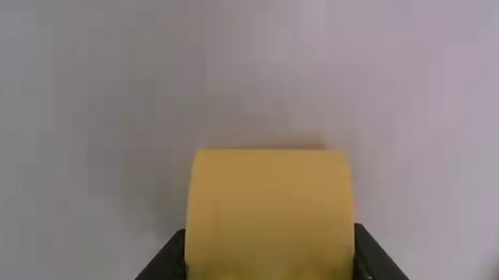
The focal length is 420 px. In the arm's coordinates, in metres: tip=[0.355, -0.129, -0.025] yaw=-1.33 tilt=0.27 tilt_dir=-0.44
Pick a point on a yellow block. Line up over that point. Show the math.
Yellow block: at (268, 203)
Going straight down, the gripper lands at: (268, 250)
Error right in the picture ~ -0.003 m
Error up in the picture ~ 0.018 m
Picture right, in the arm's axes = (cos(yaw), sin(yaw)) = (cos(-1.33), sin(-1.33)) = (0.238, -0.971)
Picture up, in the arm's axes = (-sin(yaw), cos(yaw)) = (0.971, 0.238)
Move = error right * picture right + error up * picture up = -0.003 * (0.238, -0.971) + 0.018 * (0.971, 0.238) = (0.017, 0.007) m
Target = tip + move = (0.355, -0.129) + (0.017, 0.007) = (0.372, -0.122) m
Length of the move = sqrt(0.017**2 + 0.007**2) = 0.018 m
Lined up before moving (within 0.02 m)? 0.018 < 0.02, so yes
